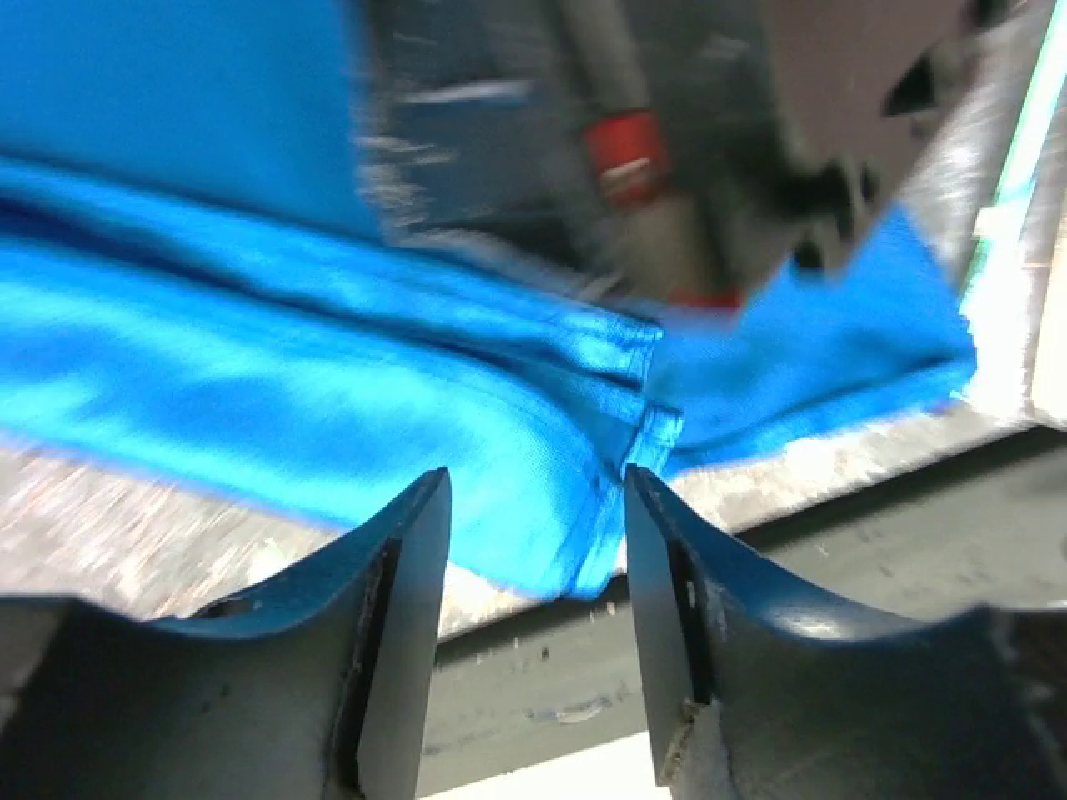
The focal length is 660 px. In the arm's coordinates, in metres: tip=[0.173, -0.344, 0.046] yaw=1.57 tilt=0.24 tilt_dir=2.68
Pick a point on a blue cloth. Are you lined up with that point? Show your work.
Blue cloth: at (217, 325)
Where the gripper would land: (527, 426)
Gap right in the image ≈ -0.072 m
Gap up in the image ≈ 0.026 m
Image right, in the arm's axes = (cos(yaw), sin(yaw)) = (cos(1.57), sin(1.57)) = (0.001, 1.000)
Image up, in the arm's axes = (-sin(yaw), cos(yaw)) = (-1.000, 0.001)
Move = gap right × image right + gap up × image up = -0.072 × (0.001, 1.000) + 0.026 × (-1.000, 0.001) = (-0.026, -0.072) m
New position = tip + move = (0.173, -0.344) + (-0.026, -0.072) = (0.147, -0.416) m
Length of the move = √((-0.026)² + (-0.072)²) = 0.077 m
Lined up (within 0.02 m)? 0.077 ≥ 0.02, so no
